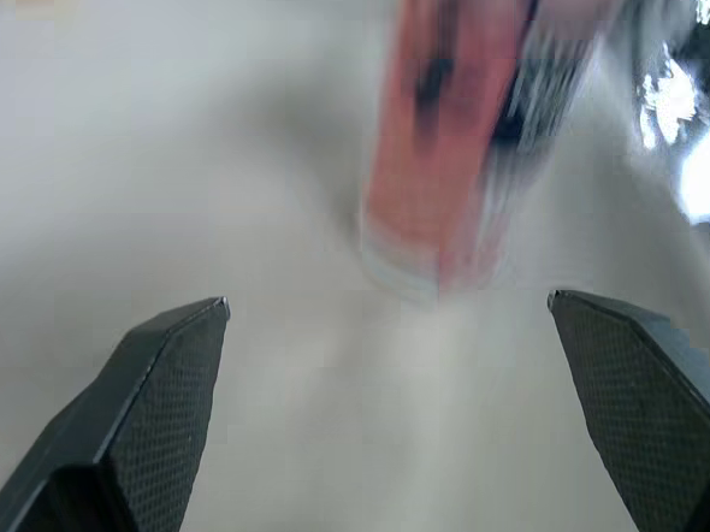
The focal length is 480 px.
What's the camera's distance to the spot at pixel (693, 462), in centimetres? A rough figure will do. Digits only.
6

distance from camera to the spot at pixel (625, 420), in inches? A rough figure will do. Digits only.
3

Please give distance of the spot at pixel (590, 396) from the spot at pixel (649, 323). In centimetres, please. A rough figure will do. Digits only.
2

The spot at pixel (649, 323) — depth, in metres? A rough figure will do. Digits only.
0.07

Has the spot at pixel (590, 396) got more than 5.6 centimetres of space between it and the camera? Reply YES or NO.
YES

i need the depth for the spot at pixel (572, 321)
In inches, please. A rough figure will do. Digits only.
4

